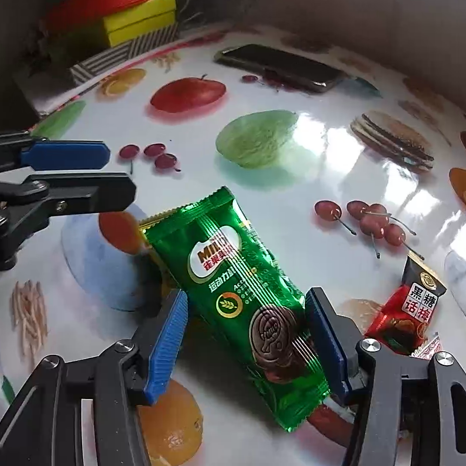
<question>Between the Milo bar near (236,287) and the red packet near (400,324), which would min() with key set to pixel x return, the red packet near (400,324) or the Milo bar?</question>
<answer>The Milo bar</answer>
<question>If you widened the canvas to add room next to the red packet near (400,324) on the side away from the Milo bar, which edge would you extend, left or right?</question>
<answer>Right</answer>
